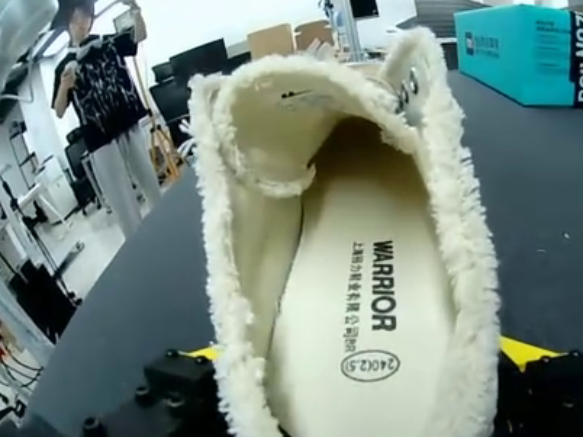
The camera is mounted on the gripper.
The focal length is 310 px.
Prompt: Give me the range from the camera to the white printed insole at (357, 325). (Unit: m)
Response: 0.089 meters

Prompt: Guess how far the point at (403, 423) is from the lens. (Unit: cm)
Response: 5.7 centimeters

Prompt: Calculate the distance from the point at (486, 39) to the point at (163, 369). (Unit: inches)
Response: 22.1 inches

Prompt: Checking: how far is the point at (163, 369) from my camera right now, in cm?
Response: 7.1 centimeters

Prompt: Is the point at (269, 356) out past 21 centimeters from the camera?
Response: No

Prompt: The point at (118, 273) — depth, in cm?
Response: 22.9 centimeters

